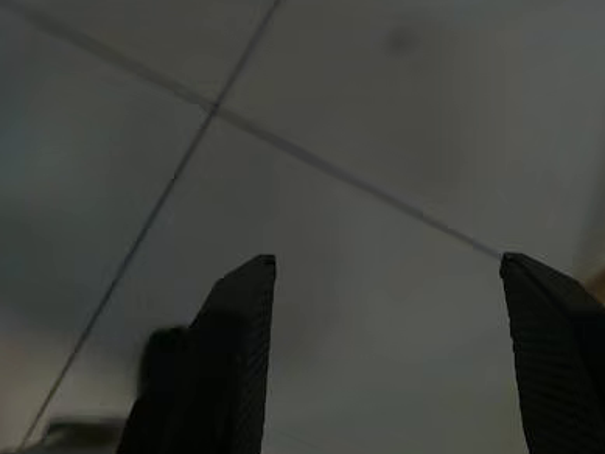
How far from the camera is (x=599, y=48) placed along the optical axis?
0.828 metres

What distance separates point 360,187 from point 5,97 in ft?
1.551

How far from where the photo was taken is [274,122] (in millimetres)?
722

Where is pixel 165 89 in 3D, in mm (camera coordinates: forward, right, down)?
(781, -168, -169)

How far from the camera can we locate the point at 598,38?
2.725 ft

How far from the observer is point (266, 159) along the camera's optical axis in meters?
0.722

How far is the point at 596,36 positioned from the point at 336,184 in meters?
0.430

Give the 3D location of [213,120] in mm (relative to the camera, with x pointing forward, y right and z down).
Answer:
(751, -105, -126)

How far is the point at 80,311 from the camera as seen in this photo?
716mm

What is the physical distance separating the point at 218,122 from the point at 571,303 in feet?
2.258

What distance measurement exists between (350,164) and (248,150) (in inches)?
4.70

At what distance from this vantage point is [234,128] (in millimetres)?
740

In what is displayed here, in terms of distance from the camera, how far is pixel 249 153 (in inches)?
28.80

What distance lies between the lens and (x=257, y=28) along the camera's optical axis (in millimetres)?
764

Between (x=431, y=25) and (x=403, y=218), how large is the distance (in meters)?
0.276

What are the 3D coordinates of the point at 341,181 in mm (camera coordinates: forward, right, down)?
(711, 43, -52)

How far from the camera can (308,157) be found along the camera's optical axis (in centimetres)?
71.3
